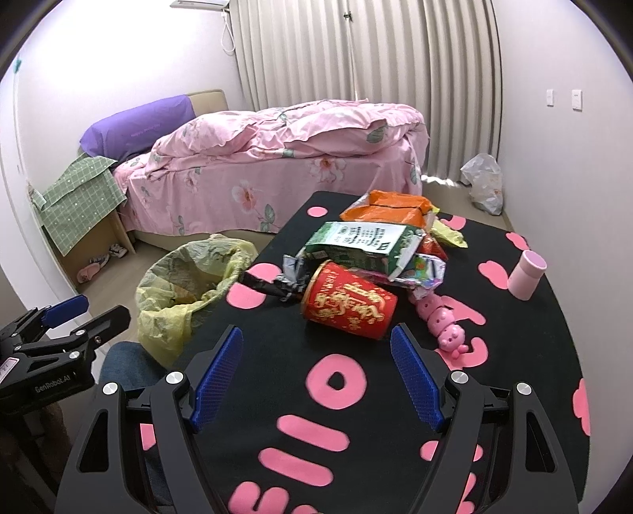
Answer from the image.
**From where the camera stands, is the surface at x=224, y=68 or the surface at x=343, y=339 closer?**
For the surface at x=224, y=68 versus the surface at x=343, y=339, closer to the camera is the surface at x=343, y=339.

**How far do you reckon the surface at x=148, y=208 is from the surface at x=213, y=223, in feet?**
The segment joining the surface at x=148, y=208 and the surface at x=213, y=223 has a length of 2.0 ft.

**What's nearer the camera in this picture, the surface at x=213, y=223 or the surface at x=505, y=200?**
Looking at the surface at x=213, y=223 and the surface at x=505, y=200, what sits nearer the lens is the surface at x=213, y=223.

